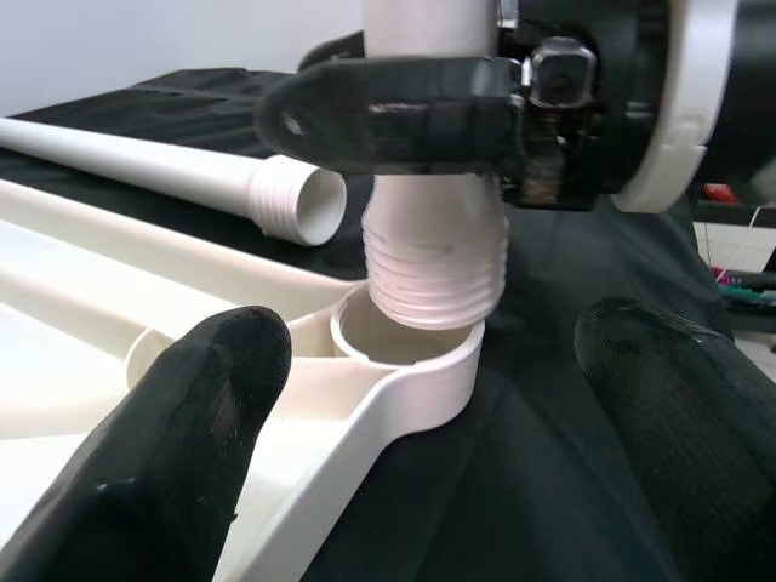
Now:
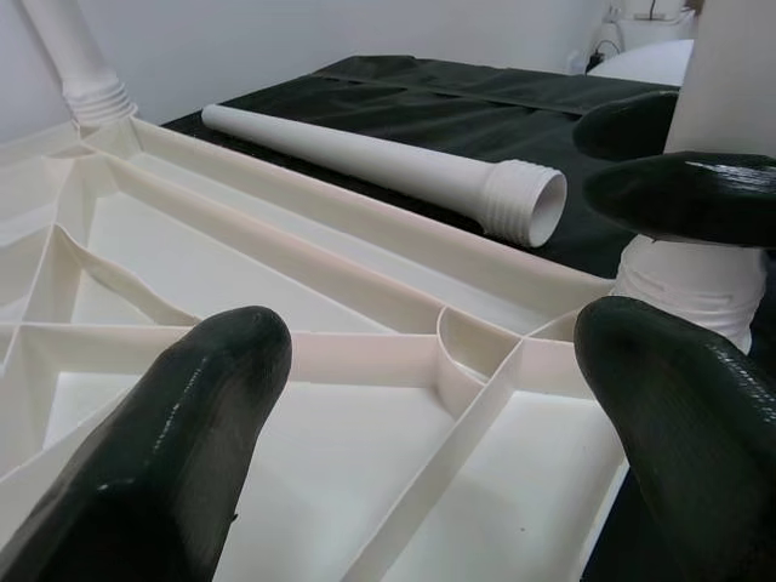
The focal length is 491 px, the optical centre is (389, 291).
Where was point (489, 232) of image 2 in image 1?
[266, 233]
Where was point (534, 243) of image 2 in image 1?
[312, 241]
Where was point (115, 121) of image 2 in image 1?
out of view
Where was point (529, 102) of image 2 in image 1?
hidden
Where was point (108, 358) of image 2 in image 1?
out of view
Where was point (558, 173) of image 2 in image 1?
[321, 167]
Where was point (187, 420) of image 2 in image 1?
on the gripper
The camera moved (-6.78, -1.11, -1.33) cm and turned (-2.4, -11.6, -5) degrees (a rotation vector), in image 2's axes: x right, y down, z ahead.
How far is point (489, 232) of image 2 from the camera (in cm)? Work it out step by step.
Match in image 1: (266, 233)
Lens distortion: small
With the camera's turn undone = (266, 233) rotated by (2.4, 11.6, 5) degrees = (374, 208)
Parallax in x = 374 − 489 = -115 px
Pixels from centre = 374 − 389 = -15 px
Depth = (focal length × move right − pixels from centre × move ahead) / parallax = (491 × (-6.78) − (-15) × (-1.33)) / (-115) = (-3328.98 − 19.95) / (-115) = -3348.93 / (-115) = 29.1 cm
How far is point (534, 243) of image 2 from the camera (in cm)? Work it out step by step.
Match in image 1: (312, 241)
Lens distortion: small
With the camera's turn undone = (312, 241) rotated by (2.4, 11.6, 5) degrees = (417, 219)
Parallax in x = 417 − 534 = -117 px
Pixels from centre = 417 − 389 = 28 px
Depth = (focal length × move right − pixels from centre × move ahead) / parallax = (491 × (-6.78) − 28 × (-1.33)) / (-117) = (-3328.98 − (-37.24)) / (-117) = -3291.74 / (-117) = 28.1 cm
